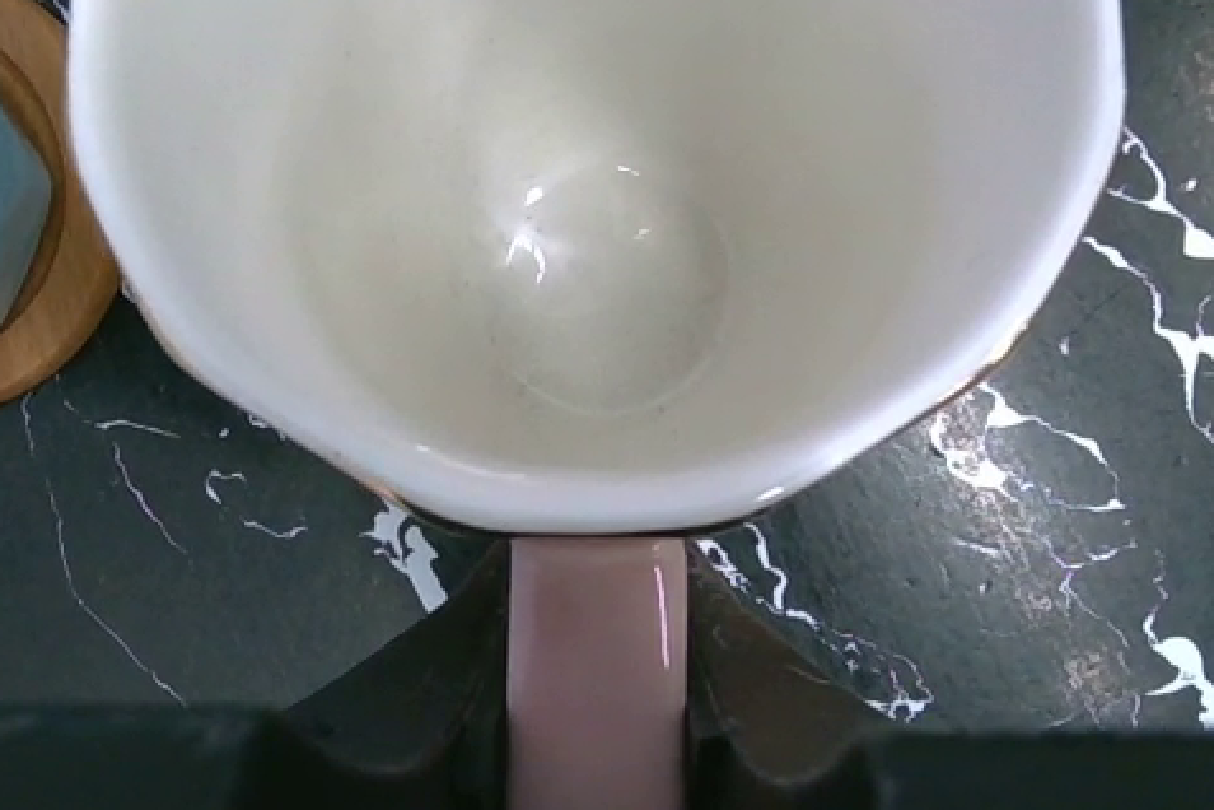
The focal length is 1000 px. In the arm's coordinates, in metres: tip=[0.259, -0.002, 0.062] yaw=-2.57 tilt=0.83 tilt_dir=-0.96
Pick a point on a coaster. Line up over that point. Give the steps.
Coaster: at (6, 34)
Spot straight below the gripper: (599, 553)
Error right in the picture ≈ -0.118 m
Error up in the picture ≈ 0.092 m
Picture right, in the arm's axes = (cos(yaw), sin(yaw)) = (cos(-2.57), sin(-2.57)) = (-0.841, -0.541)
Picture up, in the arm's axes = (-sin(yaw), cos(yaw)) = (0.541, -0.841)
Move = error right × picture right + error up × picture up = -0.118 × (-0.841, -0.541) + 0.092 × (0.541, -0.841) = (0.149, -0.014) m
Target = tip + move = (0.259, -0.002) + (0.149, -0.014) = (0.408, -0.016) m
Distance to move = √(0.149² + (-0.014)²) = 0.150 m
Lined up to begin with (within 0.02 m)? 0.150 ≥ 0.02, so no
